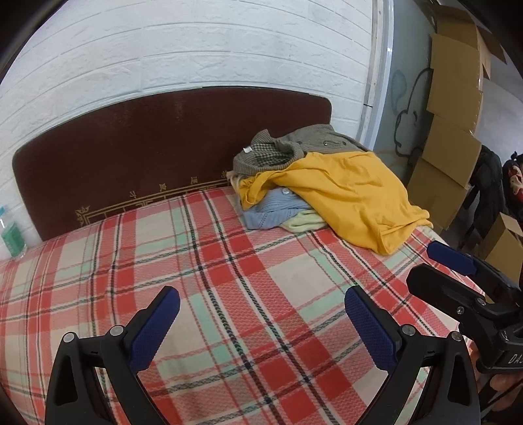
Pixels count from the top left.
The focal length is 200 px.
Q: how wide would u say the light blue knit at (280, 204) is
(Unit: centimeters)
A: Something like 5.9 cm.
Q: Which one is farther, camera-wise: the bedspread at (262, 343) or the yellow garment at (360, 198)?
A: My answer is the yellow garment.
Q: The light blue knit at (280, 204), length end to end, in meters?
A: Approximately 0.105 m.
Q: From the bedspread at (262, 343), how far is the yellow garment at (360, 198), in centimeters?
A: Roughly 29.4 cm.
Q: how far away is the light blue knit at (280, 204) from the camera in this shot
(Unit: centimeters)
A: 34.5 cm from the camera.
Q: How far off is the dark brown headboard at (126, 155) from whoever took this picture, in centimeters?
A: 33.3 cm from the camera.
